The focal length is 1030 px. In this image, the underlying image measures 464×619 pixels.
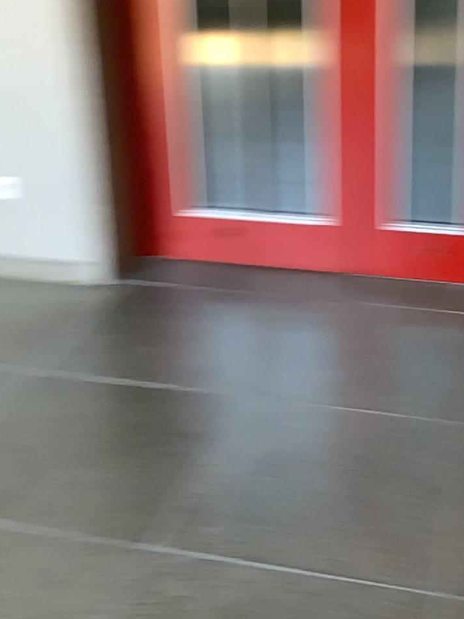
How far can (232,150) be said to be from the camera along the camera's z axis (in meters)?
3.81

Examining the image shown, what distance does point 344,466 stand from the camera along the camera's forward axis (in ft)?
8.94

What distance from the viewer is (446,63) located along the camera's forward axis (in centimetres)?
338

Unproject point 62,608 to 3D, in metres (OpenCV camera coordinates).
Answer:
(-0.36, 0.63, 2.32)

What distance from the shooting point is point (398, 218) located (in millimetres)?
3699

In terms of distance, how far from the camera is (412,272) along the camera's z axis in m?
3.73

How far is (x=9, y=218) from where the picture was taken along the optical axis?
3.91 m

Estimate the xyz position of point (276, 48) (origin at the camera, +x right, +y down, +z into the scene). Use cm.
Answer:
(15, -91, 353)

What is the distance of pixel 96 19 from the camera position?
3593mm

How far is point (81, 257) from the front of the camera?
3962mm

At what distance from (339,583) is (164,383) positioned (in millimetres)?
1009

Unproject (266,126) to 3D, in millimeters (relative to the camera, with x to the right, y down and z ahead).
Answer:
(125, -665, 3719)

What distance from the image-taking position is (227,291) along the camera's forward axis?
12.3ft
